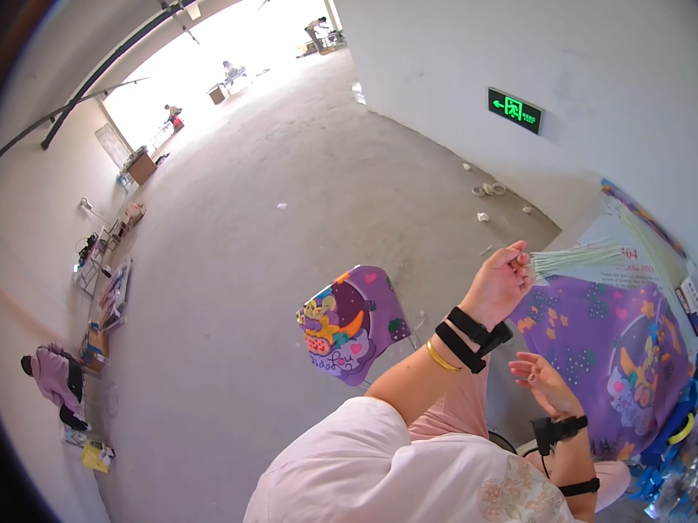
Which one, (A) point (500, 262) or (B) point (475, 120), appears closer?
(A) point (500, 262)

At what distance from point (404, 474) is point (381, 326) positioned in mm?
594

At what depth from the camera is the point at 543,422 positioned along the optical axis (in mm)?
311

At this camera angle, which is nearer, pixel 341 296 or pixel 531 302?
pixel 531 302

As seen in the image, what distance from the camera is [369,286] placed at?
0.836m

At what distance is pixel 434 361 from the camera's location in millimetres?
344

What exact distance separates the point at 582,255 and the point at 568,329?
266 mm

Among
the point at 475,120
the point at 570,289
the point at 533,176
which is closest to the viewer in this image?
the point at 570,289

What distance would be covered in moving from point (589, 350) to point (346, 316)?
73.6 centimetres

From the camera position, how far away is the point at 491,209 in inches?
52.70

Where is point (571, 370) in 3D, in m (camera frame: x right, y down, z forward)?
(0.571, 0.291, 0.476)

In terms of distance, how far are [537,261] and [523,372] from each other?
418 mm

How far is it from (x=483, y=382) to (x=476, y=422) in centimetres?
9.3

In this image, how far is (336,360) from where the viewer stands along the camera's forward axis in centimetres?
74.5

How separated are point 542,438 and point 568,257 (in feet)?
1.909

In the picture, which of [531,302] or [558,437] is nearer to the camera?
[558,437]

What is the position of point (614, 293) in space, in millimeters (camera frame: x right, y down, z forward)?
(802, 96, 510)

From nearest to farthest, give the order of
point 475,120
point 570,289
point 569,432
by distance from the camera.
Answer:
point 569,432 → point 570,289 → point 475,120

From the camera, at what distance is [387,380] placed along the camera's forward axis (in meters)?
0.361

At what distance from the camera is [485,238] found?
129.2 cm

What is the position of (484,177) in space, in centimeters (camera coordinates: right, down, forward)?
(86.2, -55.3, 151.2)

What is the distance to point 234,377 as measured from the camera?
4.365 feet

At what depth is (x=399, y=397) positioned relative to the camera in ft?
1.148
